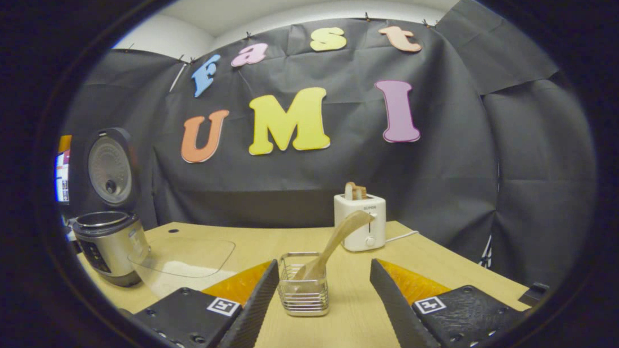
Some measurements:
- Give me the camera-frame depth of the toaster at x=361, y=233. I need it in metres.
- 0.461 metres
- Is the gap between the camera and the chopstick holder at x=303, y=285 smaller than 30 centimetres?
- yes
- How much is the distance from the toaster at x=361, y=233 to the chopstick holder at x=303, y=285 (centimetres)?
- 29.1 centimetres
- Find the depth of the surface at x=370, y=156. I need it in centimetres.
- 69.7 centimetres
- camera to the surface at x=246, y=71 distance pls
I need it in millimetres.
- 858 millimetres
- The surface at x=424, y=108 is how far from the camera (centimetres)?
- 64.7 centimetres
